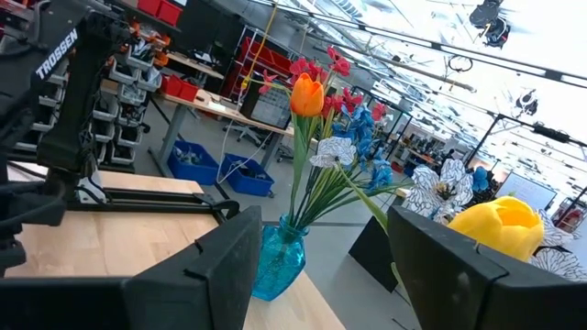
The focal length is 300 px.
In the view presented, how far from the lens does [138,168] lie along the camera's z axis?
2524mm

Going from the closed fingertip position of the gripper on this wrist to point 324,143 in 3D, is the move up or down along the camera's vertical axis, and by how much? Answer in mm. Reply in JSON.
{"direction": "up", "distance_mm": 37}

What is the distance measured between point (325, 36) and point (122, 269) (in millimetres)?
5463

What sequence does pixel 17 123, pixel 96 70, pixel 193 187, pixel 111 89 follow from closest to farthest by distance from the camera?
pixel 17 123
pixel 96 70
pixel 193 187
pixel 111 89

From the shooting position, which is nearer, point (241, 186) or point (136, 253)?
point (136, 253)

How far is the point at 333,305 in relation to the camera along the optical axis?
82.75 inches

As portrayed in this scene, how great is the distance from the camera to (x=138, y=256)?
0.603 m

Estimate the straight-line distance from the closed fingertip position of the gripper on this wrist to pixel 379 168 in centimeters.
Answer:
30.7

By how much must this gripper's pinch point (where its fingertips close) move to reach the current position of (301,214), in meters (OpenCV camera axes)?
(-0.001, 0.049, 0.310)

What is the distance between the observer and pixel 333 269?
2529 mm

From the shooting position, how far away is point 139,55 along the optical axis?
1960 mm

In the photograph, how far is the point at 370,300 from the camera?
2.363 metres

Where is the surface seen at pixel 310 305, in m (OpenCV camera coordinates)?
(0.026, 0.225, 0.480)

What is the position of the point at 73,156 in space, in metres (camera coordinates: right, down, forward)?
(-0.428, -0.021, 0.570)

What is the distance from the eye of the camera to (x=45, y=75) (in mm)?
387

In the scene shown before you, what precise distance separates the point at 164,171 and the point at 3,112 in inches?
97.04

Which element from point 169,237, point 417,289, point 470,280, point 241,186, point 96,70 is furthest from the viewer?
point 241,186

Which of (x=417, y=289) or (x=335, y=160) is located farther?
(x=335, y=160)

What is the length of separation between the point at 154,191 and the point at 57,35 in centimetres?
48.1

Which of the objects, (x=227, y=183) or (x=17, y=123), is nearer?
(x=17, y=123)

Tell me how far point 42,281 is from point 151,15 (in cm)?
233.8

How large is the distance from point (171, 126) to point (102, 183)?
2.113 metres

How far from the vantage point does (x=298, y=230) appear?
0.427 metres

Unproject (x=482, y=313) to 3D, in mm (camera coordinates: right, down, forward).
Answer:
(38, 30, 60)

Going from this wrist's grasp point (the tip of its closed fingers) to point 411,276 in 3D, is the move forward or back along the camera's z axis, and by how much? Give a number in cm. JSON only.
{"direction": "back", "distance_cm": 2.1}

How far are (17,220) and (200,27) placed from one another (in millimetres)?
4900

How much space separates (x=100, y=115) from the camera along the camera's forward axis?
199.0cm
